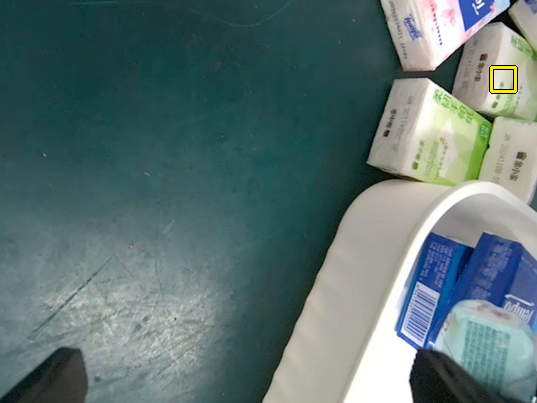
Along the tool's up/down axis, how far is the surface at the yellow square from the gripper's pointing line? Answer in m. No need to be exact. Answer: For the arm to point straight at the surface at the yellow square, its up/down shift in the gripper's own frame is 0.03m up.
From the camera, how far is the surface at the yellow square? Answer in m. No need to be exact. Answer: The distance from the camera to the surface at the yellow square comes out to 0.23m.
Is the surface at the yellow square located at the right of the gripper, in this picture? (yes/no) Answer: Yes.
